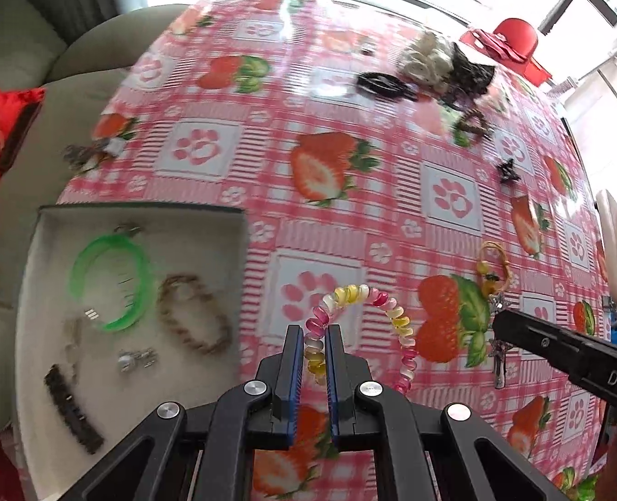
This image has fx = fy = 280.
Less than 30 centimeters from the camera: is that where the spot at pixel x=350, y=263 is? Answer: yes
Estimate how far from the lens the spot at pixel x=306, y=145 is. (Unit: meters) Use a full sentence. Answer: The spot at pixel x=306, y=145 sits 0.251 meters from the camera.
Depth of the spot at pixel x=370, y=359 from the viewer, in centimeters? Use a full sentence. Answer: Seen from the camera, the spot at pixel x=370, y=359 lies at a depth of 19.8 centimeters.
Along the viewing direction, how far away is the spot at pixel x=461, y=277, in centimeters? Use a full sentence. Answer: The spot at pixel x=461, y=277 has a depth from the camera of 22.9 centimeters.
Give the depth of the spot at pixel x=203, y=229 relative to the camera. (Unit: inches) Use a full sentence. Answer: The depth of the spot at pixel x=203, y=229 is 8.0 inches.
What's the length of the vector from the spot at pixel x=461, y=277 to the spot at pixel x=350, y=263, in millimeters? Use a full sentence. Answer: From the spot at pixel x=461, y=277 to the spot at pixel x=350, y=263 it is 107 millimeters.
